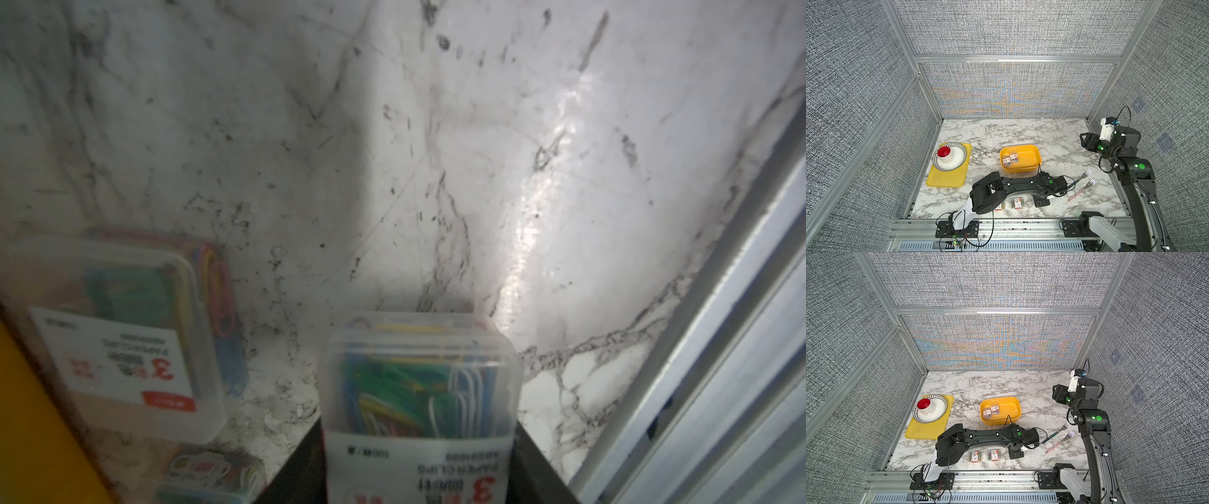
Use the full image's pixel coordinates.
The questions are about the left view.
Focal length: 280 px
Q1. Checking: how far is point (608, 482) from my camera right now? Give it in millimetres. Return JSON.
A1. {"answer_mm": 129}

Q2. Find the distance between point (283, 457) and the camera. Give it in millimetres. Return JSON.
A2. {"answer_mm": 69}

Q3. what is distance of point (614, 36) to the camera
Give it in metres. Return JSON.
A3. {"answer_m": 0.068}

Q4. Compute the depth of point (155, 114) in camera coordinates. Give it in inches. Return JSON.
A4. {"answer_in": 3.1}

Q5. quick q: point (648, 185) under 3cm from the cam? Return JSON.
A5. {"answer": false}

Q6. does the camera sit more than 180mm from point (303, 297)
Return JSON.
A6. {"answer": false}

